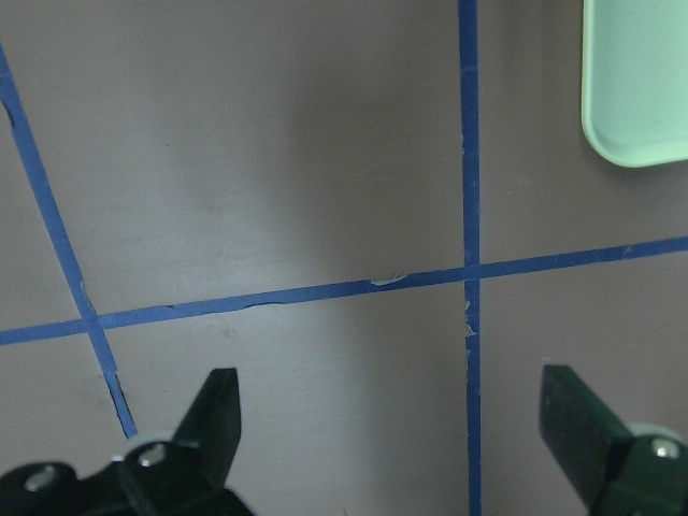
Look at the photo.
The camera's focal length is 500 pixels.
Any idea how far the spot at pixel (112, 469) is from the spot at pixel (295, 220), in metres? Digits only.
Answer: 0.204
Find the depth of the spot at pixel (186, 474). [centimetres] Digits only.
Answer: 9.3
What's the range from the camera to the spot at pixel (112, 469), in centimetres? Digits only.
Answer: 10.1
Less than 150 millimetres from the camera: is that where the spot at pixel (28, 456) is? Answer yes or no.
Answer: No.
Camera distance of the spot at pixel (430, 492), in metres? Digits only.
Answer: 0.384
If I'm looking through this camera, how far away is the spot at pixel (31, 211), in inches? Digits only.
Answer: 11.1
